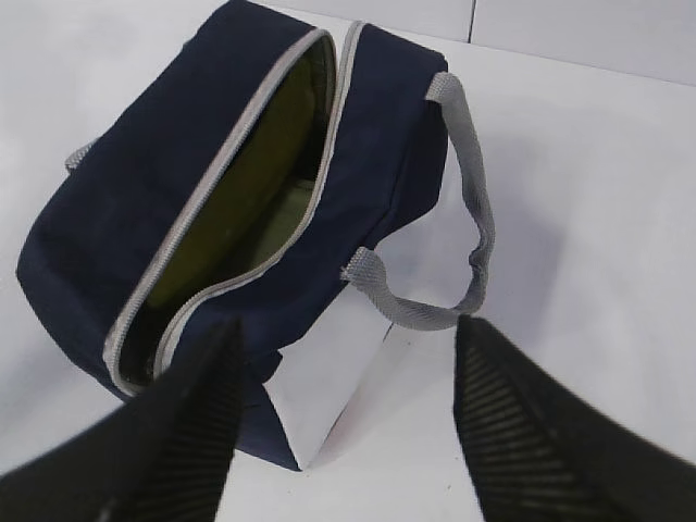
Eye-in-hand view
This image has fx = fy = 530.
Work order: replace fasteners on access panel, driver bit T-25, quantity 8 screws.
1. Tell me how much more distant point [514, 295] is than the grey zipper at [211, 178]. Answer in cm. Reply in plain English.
Estimated 17.2 cm.
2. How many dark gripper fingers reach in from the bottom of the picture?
Two
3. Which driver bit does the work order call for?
T-25
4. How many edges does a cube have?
12
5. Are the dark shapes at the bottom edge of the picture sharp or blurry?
Blurry
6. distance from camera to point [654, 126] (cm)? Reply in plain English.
Approximately 51.6 cm.
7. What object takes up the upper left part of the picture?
A navy blue bag
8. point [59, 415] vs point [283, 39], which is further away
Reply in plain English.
Point [59, 415] lies farther out.
